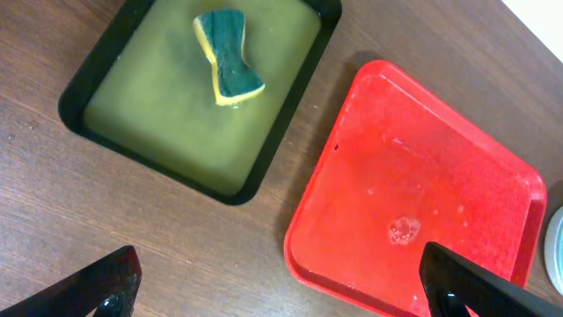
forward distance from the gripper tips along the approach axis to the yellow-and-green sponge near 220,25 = 251 millimeters.
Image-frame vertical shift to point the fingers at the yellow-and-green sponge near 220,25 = Up.
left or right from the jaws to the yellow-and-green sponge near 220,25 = Left.
